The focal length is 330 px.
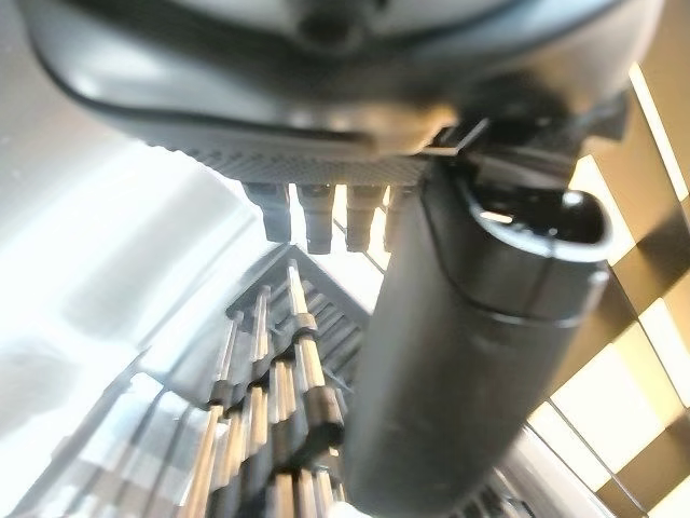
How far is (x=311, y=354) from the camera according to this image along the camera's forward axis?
0.470 ft

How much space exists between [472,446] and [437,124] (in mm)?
63

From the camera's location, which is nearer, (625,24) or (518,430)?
(625,24)

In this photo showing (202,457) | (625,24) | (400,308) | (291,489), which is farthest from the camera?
(202,457)

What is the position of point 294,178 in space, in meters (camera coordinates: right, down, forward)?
(-0.016, -0.023, 0.079)

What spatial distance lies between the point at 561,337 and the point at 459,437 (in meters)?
0.030

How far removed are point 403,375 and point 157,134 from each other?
64 mm

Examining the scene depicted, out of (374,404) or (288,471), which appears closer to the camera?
(374,404)

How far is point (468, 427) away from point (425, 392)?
0.012m

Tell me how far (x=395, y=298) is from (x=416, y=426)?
0.092 ft

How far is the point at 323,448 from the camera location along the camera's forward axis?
0.109 m

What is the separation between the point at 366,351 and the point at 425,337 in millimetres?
24

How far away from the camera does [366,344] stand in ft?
0.259

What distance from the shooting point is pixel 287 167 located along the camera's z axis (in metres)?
0.074

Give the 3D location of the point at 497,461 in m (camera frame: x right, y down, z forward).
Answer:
(0.030, 0.040, 0.071)

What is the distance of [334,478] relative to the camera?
0.353 ft

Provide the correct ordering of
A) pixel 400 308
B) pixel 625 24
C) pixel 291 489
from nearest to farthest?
pixel 625 24 → pixel 400 308 → pixel 291 489

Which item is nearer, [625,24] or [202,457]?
[625,24]

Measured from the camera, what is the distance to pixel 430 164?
0.060 meters

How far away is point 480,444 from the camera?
6.8cm

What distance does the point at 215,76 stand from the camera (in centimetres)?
4.9

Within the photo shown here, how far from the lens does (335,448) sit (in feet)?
0.354

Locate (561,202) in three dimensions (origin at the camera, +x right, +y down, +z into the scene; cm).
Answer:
(3.4, -1.2, 5.5)
